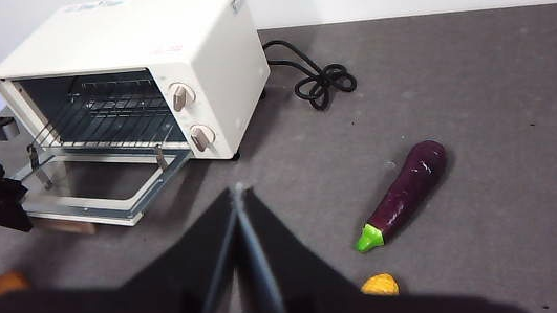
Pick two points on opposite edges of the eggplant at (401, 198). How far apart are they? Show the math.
True size: about 3.6 cm
Edges: (388, 190), (416, 208)
Size in pixels = sqrt((416 - 388)^2 + (208 - 190)^2) = 33 px
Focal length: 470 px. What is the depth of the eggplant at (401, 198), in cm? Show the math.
Depth = focal length * true size / size in pixels = 470 * 3.6 / 33 = 51.3 cm
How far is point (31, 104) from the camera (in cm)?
75.7
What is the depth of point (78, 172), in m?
0.802
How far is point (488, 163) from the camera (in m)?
0.570
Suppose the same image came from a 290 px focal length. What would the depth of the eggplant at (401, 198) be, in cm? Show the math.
Depth = focal length * true size / size in pixels = 290 * 3.6 / 33 = 31.6 cm
